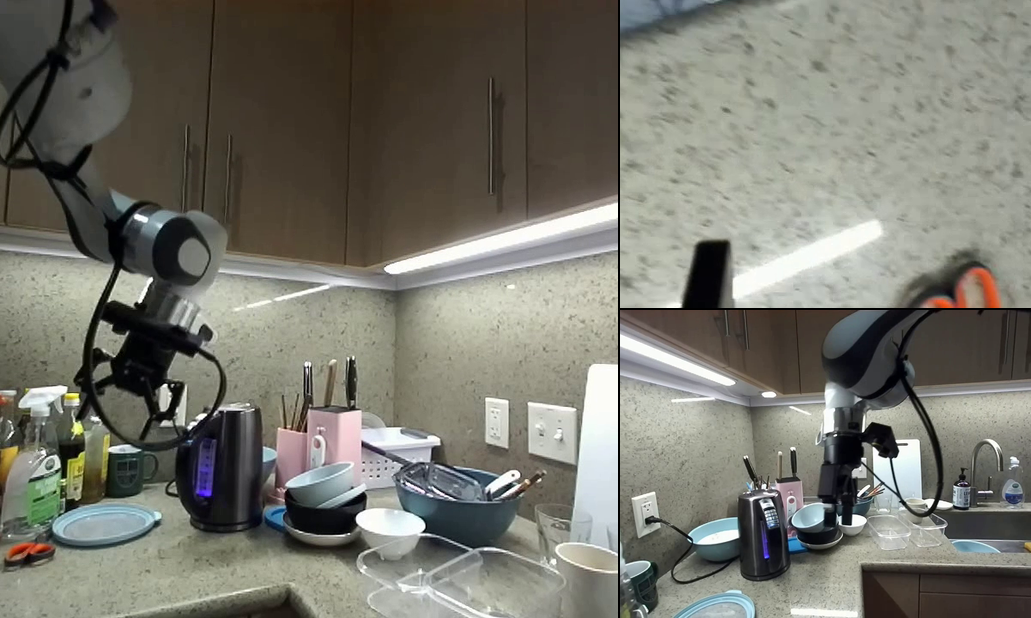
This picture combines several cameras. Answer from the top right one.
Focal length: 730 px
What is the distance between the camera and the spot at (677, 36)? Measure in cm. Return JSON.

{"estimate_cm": 37.2}

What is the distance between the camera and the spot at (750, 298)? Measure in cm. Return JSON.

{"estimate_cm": 41.7}

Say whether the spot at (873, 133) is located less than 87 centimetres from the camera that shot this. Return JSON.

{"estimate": true}

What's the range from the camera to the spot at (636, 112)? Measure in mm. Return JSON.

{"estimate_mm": 369}

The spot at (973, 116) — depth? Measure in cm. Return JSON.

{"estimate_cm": 45.0}

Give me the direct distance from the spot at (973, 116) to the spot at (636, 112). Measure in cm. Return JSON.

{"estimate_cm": 20.3}

